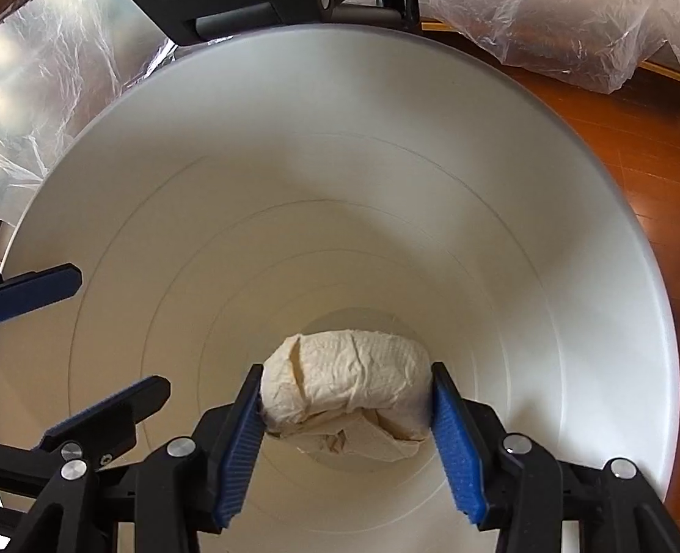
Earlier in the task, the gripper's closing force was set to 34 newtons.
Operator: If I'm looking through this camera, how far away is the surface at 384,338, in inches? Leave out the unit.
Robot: 4.2
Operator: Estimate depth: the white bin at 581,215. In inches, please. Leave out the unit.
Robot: 3.5
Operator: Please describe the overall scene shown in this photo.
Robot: The view looks down into a round, pale container, with a black gripper holding a crumpled, off-white wad between its blue-padded fingers. Part of a second gripper is visible at the left. Clear plastic sheeting and a reddish-brown wooden surface appear around the container.
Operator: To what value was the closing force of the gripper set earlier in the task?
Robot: 34 newtons.
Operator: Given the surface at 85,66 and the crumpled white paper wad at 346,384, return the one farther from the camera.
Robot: surface at 85,66
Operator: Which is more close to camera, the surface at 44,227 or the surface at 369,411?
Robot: surface at 369,411
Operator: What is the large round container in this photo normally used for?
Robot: It is normally used for collecting waste or holding discarded items.
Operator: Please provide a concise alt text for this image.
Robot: A robotic gripper with blue pads holds a crumpled, pale wad over a round, light-coloured container.
